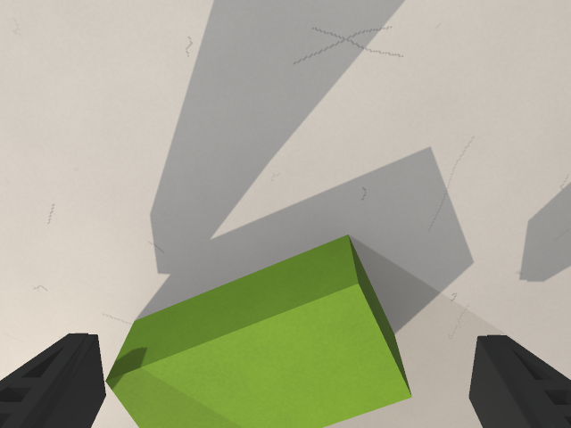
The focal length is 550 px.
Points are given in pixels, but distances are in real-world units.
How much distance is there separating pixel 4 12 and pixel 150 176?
0.05 m

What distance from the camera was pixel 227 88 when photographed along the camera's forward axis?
125 mm

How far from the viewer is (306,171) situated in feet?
0.43

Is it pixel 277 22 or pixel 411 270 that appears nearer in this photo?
pixel 277 22

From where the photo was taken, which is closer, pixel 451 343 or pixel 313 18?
pixel 313 18

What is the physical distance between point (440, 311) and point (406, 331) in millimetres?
11

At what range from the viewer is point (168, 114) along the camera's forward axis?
128 mm

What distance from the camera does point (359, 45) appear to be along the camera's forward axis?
0.12 meters

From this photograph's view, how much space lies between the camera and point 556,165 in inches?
5.15

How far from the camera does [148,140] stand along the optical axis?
130 mm

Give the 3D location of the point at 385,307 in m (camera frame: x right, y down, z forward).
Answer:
(0.027, 0.025, 0.147)

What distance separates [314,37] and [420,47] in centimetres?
2.4

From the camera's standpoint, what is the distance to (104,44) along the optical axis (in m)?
0.12

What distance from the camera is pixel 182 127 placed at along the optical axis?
0.13 metres

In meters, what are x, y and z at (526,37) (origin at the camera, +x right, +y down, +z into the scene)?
(0.053, -0.038, 0.120)

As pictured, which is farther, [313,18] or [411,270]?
[411,270]

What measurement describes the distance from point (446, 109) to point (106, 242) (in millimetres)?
90
